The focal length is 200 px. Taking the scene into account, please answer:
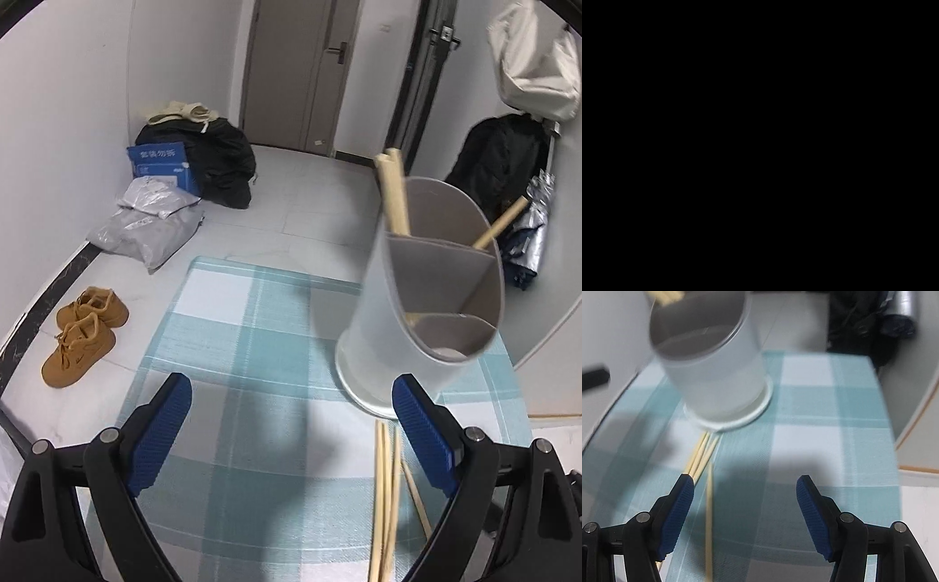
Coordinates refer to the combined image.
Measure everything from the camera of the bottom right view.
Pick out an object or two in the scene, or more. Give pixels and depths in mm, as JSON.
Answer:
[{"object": "cloth", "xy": [820, 429], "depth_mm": 211}, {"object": "holder", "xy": [716, 359], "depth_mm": 149}, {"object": "loose chopsticks", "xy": [703, 451], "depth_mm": 213}]

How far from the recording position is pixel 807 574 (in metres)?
0.128

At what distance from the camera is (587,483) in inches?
7.73

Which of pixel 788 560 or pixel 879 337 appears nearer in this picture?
pixel 788 560

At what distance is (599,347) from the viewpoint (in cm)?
70.6

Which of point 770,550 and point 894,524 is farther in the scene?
point 770,550

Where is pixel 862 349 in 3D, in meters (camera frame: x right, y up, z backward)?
(0.234, 0.191, -0.365)

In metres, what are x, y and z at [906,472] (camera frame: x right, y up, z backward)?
(0.441, -0.114, -0.463)

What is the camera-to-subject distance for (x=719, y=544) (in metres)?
0.152

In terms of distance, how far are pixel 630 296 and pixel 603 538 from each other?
136.4 centimetres

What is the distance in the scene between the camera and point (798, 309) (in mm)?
1460

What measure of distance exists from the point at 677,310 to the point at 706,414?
12.2 cm

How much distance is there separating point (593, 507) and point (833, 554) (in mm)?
276

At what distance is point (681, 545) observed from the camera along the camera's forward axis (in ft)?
0.497

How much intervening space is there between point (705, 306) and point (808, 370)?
0.173 m

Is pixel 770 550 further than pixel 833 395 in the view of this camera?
No

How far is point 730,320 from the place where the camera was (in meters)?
0.172

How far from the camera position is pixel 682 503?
0.304 feet
